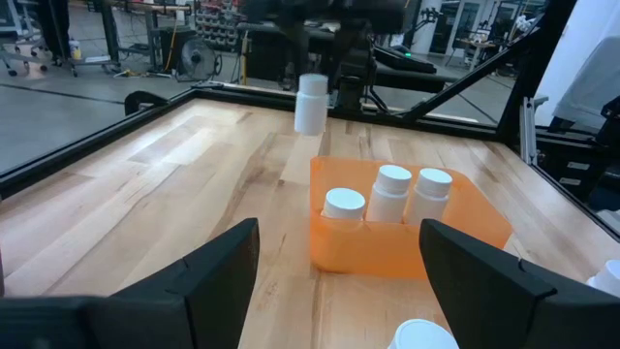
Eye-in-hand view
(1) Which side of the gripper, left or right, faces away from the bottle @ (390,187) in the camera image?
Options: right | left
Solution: left
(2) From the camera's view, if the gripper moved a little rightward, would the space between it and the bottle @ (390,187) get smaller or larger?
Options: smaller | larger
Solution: smaller
